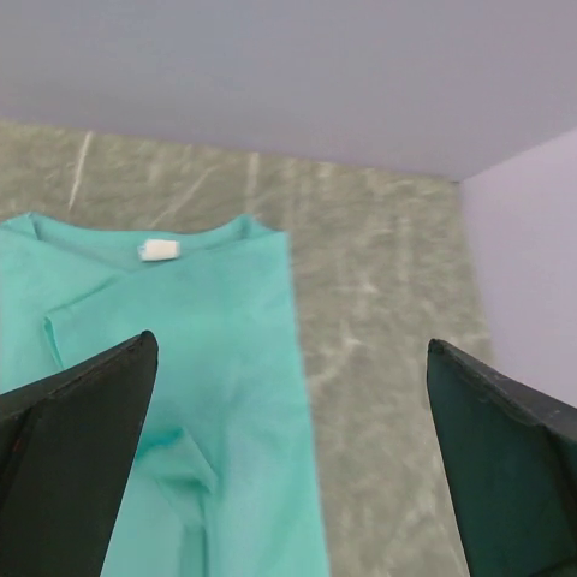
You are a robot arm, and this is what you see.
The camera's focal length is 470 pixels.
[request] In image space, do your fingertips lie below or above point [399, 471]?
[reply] above
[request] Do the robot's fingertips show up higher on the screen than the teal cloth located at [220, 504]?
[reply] yes
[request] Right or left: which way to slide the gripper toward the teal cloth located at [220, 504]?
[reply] left
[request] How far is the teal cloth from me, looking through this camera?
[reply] 35.6 centimetres
